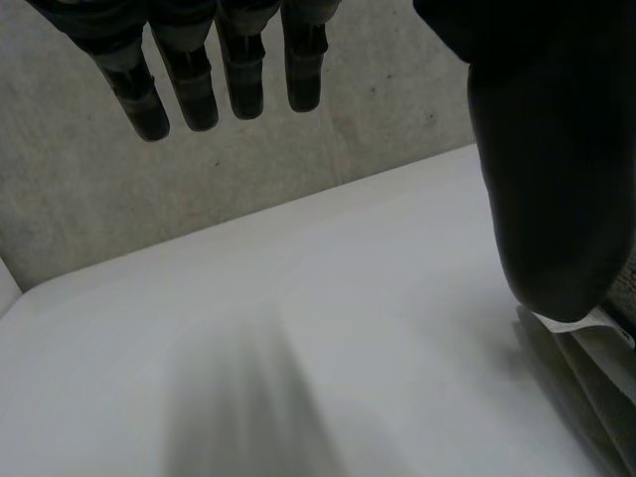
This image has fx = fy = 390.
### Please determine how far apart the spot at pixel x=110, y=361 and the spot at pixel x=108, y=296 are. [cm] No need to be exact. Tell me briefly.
Between the spot at pixel x=110, y=361 and the spot at pixel x=108, y=296, the distance is 16 cm.

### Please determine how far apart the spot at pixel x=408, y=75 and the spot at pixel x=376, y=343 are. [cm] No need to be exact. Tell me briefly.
Between the spot at pixel x=408, y=75 and the spot at pixel x=376, y=343, the distance is 58 cm.

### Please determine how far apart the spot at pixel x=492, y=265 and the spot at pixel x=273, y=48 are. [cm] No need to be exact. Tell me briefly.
Between the spot at pixel x=492, y=265 and the spot at pixel x=273, y=48, the distance is 50 cm.

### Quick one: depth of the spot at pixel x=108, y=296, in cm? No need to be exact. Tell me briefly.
From the viewpoint of this photo, the spot at pixel x=108, y=296 is 51 cm away.

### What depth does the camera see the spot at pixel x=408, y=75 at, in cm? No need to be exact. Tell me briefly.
Relative to the camera, the spot at pixel x=408, y=75 sits at a depth of 73 cm.

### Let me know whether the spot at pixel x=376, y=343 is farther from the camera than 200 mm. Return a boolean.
true

